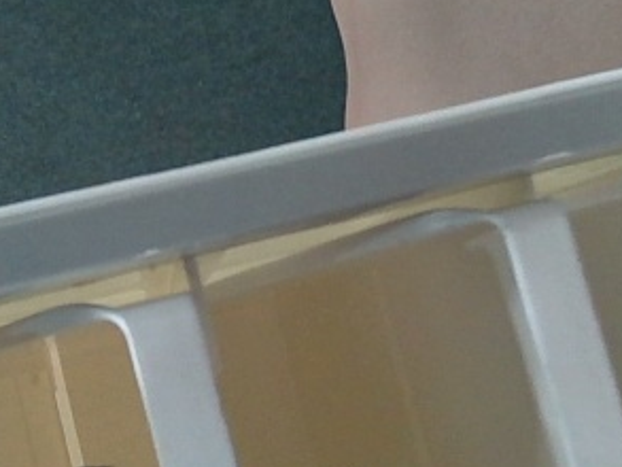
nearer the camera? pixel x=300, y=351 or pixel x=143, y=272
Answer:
pixel x=143, y=272
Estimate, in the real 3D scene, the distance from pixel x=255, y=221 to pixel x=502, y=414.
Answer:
6.7 cm
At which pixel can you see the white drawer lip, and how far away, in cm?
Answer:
x=198, y=457, 12.9 cm
